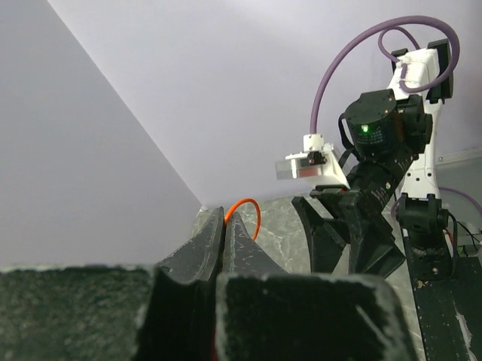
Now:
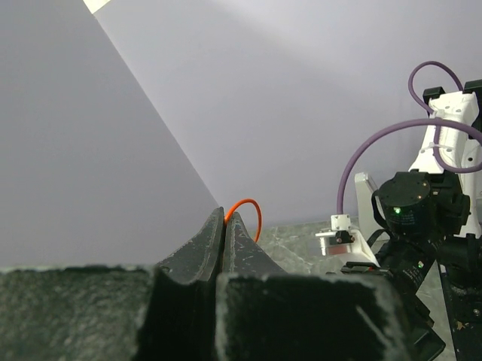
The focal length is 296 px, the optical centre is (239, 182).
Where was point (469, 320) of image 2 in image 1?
[428, 279]
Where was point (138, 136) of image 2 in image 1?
[94, 115]
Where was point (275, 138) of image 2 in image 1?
[240, 112]
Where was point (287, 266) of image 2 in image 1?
[258, 241]
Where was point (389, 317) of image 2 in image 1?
on the gripper
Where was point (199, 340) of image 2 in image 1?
on the gripper
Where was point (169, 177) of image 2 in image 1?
[131, 157]
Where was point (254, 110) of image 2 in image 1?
[217, 82]
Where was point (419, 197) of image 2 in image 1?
moved
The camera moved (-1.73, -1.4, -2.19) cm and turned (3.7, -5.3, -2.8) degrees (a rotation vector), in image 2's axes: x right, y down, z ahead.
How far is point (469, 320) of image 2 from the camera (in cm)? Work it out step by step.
Match in image 1: (428, 279)
Lens distortion: small
Corrected for the turn = (428, 279) rotated by (-3.7, 5.3, 2.8) degrees = (469, 319)
Shift in y = 319 - 320 = -1 px, too small to triangulate
Depth ≈ 57.0 cm
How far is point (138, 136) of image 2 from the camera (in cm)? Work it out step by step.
Match in image 1: (94, 115)
Lens distortion: small
Corrected for the turn = (94, 115) rotated by (-3.7, 5.3, 2.8) degrees = (131, 131)
Shift in x = 131 - 138 = -7 px, too small to triangulate
Depth ≈ 91.4 cm
